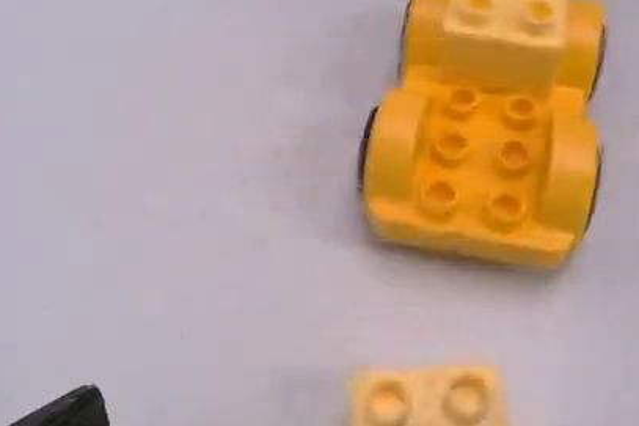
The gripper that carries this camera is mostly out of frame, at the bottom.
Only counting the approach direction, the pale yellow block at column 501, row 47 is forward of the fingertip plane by 0.091 m.
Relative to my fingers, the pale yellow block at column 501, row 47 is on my right.
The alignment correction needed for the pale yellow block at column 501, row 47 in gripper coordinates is 0.024 m right and 0.036 m up.
